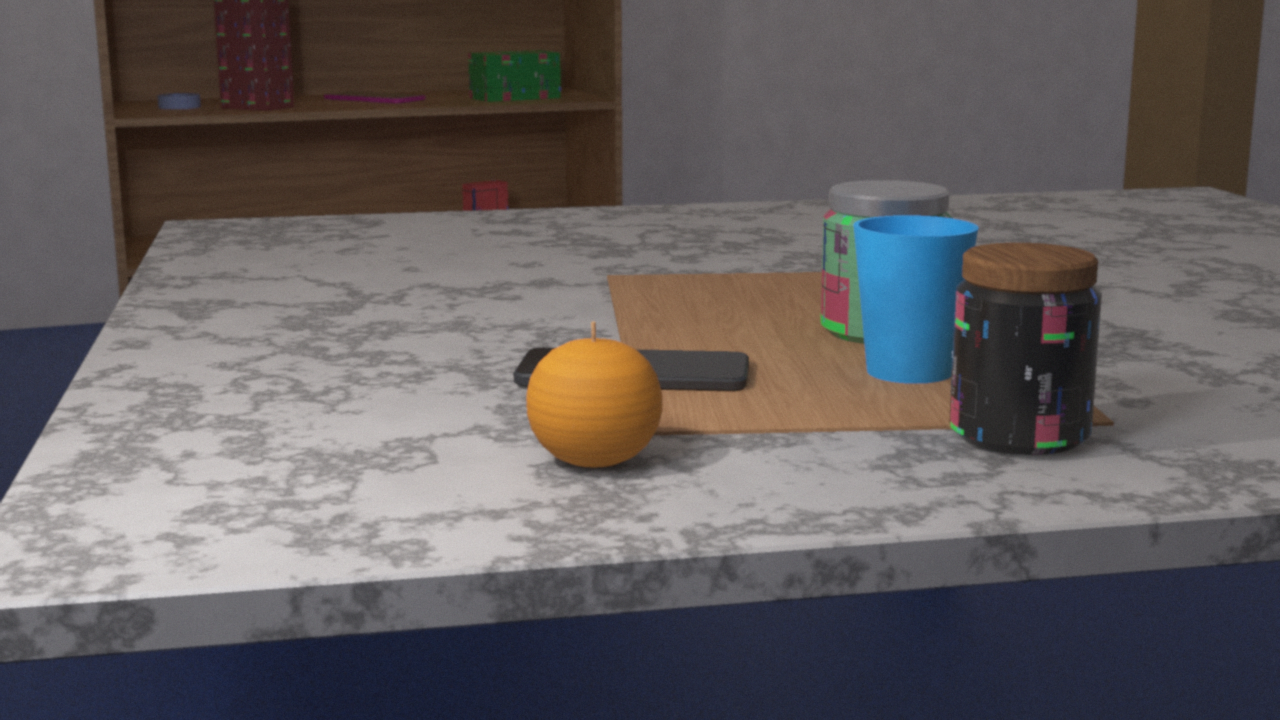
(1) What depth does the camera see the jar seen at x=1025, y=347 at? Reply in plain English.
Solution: The jar seen at x=1025, y=347 is at a depth of 81.8 cm.
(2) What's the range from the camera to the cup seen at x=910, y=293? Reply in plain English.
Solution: The camera sees the cup seen at x=910, y=293 at a depth of 95.3 cm.
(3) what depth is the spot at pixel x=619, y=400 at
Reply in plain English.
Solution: The distance between the lens and the spot at pixel x=619, y=400 is 79.5 cm.
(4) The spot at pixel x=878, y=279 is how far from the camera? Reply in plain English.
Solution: The image puts the spot at pixel x=878, y=279 at a depth of 96.1 cm.
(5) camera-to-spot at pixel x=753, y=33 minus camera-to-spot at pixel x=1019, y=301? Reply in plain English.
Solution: Measured from the camera, the spot at pixel x=753, y=33 sits behind the spot at pixel x=1019, y=301 by 357.1 cm.
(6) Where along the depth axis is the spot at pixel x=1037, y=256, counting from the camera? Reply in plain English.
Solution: In camera coordinates, the spot at pixel x=1037, y=256 has a depth of 83.6 cm.
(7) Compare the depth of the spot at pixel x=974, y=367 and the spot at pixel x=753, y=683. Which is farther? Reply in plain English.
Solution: For the spot at pixel x=974, y=367 versus the spot at pixel x=753, y=683, the deeper object is the spot at pixel x=753, y=683.
